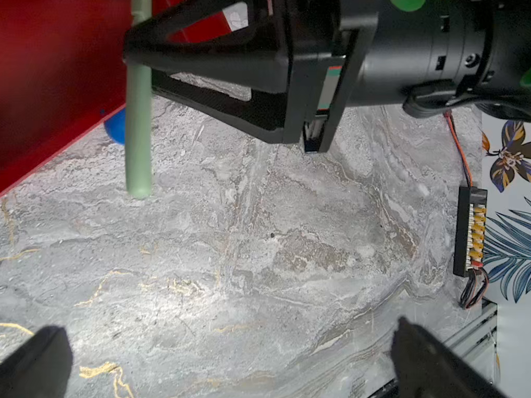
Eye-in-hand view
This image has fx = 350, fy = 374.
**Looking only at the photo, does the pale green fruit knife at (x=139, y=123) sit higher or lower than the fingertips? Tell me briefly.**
The pale green fruit knife at (x=139, y=123) is higher in the photo.

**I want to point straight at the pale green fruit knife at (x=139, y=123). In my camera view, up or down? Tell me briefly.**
Up, toward the pale green fruit knife at (x=139, y=123).

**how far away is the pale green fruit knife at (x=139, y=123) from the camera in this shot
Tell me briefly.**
Somewhere near 18.1 cm.

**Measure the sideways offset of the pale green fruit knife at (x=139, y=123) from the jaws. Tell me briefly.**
Close to 4.9 cm to the left.

